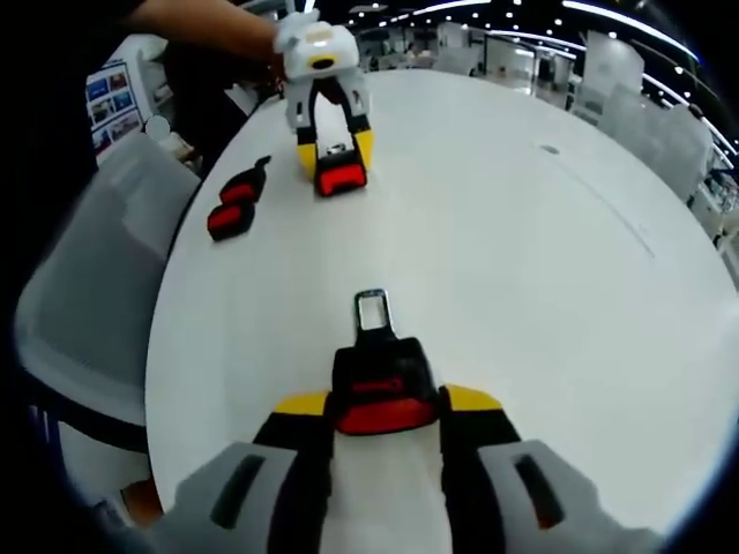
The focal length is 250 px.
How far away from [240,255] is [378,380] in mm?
177

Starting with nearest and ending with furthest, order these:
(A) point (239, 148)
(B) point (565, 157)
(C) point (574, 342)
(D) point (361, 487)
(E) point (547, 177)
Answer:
(D) point (361, 487) → (C) point (574, 342) → (E) point (547, 177) → (B) point (565, 157) → (A) point (239, 148)

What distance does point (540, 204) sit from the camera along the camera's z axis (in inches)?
8.28

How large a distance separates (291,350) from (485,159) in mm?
312

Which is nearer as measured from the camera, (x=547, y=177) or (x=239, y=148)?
(x=547, y=177)

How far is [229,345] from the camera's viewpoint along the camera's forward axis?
15.0 cm

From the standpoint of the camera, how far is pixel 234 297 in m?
0.175

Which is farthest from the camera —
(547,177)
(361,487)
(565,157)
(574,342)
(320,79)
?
(565,157)

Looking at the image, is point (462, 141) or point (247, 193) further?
point (462, 141)

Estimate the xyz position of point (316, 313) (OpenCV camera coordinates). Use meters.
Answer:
(-0.041, 0.021, 0.160)

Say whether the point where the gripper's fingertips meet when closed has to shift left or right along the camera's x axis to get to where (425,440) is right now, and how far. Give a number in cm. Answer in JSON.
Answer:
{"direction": "right", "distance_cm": 2.1}

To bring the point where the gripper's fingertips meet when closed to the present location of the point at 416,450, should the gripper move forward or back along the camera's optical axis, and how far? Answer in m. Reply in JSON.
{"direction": "back", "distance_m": 0.021}

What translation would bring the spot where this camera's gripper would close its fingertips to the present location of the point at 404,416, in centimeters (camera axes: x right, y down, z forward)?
(0.8, -0.2, -2.8)

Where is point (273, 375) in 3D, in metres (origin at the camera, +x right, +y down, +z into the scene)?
(-0.066, 0.059, 0.136)

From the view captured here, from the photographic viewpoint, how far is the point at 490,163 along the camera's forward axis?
26.6 centimetres

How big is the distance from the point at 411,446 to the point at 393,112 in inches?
21.98

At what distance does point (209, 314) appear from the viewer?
0.550 ft

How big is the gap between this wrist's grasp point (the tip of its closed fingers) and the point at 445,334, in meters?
0.051

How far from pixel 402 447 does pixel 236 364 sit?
0.120 m

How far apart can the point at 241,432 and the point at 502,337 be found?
175 mm

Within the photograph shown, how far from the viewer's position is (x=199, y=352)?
14.7cm

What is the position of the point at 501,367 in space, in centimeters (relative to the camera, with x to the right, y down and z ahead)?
(7.4, 5.1, 12.5)

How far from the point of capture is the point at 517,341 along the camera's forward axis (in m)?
0.134

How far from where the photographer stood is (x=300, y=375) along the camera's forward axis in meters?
0.135

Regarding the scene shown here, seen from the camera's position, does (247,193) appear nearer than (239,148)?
Yes

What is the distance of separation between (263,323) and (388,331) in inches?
3.53

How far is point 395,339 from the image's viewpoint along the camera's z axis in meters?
0.133
